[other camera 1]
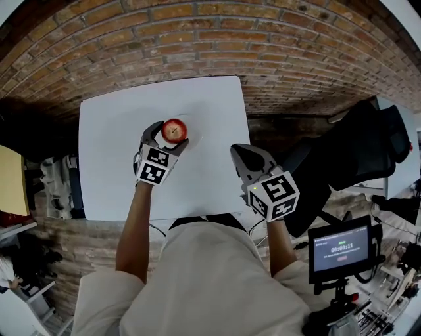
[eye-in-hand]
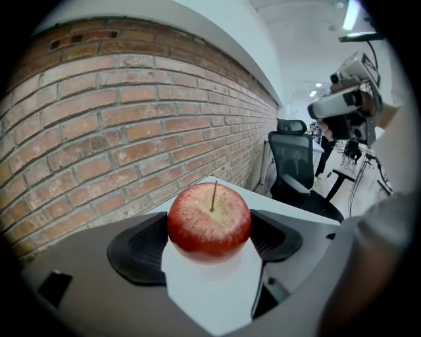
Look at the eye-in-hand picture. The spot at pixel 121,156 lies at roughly 22.5 centimetres from the camera.
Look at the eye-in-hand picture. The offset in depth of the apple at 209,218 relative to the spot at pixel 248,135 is -76.0 centimetres.
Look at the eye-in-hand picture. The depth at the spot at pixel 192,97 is 35.1 centimetres.
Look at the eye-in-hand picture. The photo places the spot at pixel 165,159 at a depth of 33.3 centimetres.
